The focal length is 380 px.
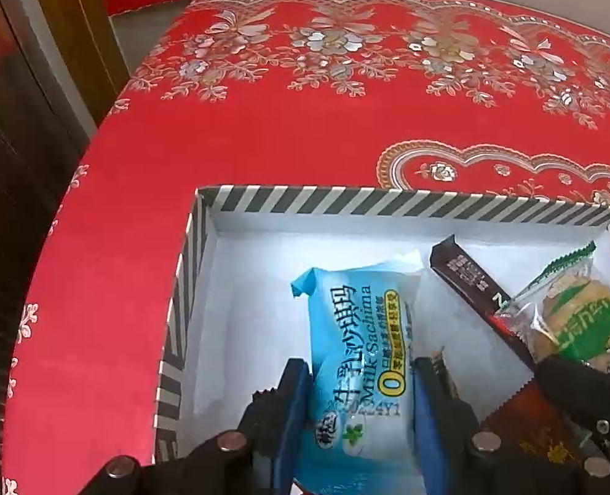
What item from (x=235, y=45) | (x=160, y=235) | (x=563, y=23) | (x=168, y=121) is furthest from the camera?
(x=563, y=23)

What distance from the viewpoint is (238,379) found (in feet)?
0.52

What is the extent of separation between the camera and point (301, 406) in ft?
0.32

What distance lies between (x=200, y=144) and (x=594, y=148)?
0.30 metres

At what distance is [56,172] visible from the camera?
46.2 centimetres

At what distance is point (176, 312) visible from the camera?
145mm

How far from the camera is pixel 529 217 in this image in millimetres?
165

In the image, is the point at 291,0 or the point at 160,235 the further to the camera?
the point at 291,0

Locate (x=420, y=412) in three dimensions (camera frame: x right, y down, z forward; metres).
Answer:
(0.030, 0.045, 0.092)

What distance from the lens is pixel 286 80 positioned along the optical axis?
10.68 inches

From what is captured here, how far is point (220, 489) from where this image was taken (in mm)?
61

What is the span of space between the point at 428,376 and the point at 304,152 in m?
0.17

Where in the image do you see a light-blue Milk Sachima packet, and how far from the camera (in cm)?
[359, 376], 10.1 cm

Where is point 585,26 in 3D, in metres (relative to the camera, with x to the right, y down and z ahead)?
(0.386, -0.336, 0.363)

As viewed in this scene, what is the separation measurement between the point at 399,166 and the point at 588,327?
0.477ft

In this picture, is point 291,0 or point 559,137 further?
point 291,0

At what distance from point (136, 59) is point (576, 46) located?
0.63m

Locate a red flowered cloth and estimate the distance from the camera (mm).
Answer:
(424, 96), 255 mm

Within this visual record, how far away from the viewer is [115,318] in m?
0.18

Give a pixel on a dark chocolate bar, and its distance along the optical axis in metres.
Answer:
(476, 285), 0.163 metres
